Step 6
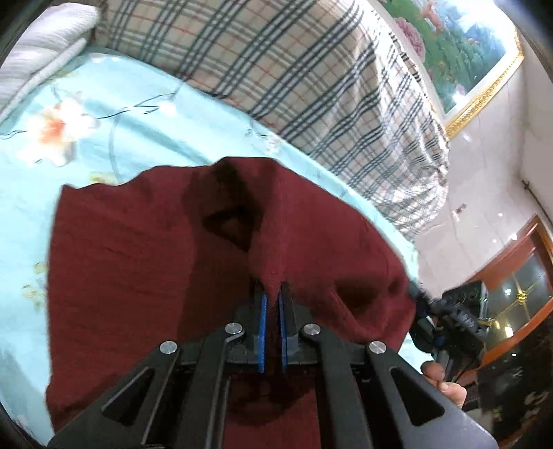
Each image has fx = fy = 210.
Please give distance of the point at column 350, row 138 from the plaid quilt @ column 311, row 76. About 16.0 cm.
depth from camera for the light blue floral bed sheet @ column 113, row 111 About 16.1 cm.
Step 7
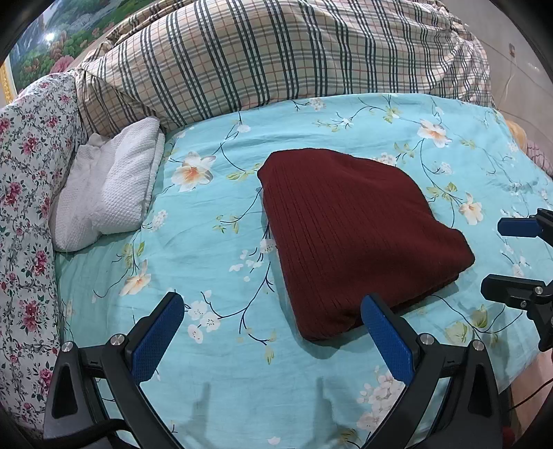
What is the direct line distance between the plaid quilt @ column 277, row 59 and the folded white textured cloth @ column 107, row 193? About 48.7 cm.
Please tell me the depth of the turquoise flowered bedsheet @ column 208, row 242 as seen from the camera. About 31.3 cm.
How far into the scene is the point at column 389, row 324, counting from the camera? About 7.8 cm.
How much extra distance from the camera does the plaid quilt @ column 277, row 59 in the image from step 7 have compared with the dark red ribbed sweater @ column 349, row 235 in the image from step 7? About 19.3 cm.
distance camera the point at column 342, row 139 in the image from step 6 About 38.7 cm.
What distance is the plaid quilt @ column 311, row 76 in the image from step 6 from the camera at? About 27.2 cm.
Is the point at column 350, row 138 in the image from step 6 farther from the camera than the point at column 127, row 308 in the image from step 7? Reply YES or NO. YES.
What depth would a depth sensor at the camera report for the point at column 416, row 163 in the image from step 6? About 50.0 cm.
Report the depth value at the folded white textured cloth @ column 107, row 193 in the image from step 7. About 32.6 cm.
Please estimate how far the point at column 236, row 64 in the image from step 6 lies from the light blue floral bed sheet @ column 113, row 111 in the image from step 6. About 19.3 cm.
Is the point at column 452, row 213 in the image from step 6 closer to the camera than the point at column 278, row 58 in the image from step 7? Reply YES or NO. NO.
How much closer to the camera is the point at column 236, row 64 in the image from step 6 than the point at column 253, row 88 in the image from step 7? 21.1 cm.
